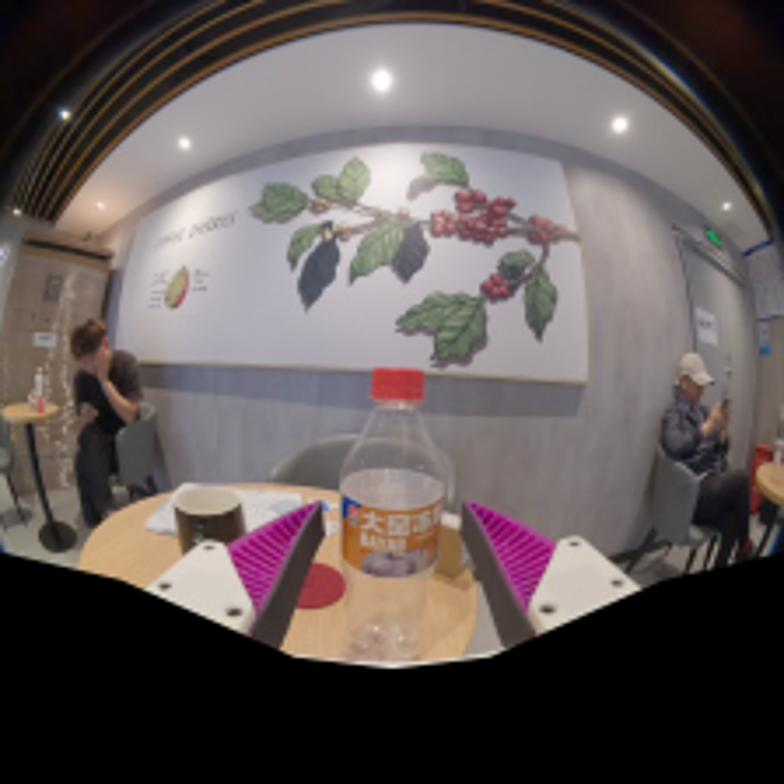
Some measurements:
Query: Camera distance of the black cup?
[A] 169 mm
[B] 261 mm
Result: B
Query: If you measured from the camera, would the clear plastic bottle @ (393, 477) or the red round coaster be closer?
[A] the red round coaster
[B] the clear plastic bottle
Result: B
